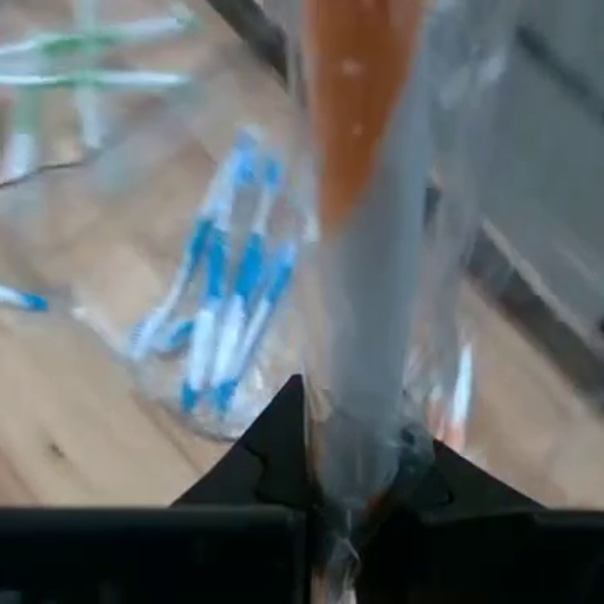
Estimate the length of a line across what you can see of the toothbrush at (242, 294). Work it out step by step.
True size ≈ 16.7 cm
Opposite edges: (217, 387), (278, 162)
Apparent size = √((278 − 217)² + (387 − 162)²) = 233 px
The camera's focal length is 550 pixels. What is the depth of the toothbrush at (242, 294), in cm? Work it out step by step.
Distance = focal length × true size / apparent size = 550 × 16.7 / 233 = 39.4 cm
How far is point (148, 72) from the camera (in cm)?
41.6
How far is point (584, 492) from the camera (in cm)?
37.0
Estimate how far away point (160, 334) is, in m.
0.348
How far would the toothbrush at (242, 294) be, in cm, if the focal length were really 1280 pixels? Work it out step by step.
Distance = focal length × true size / apparent size = 1280 × 16.7 / 233 = 91.7 cm
